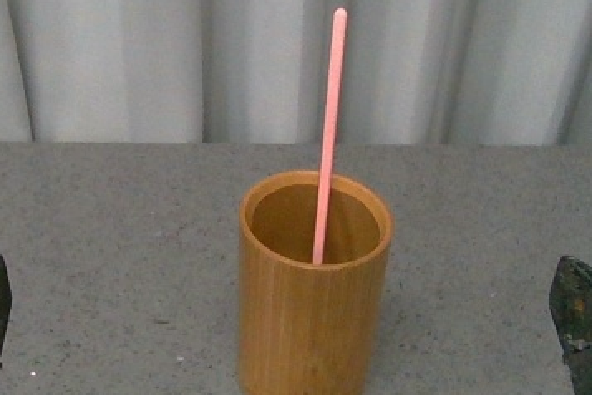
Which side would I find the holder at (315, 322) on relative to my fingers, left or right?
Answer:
Right.
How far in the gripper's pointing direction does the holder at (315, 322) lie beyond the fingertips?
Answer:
16.8 centimetres.
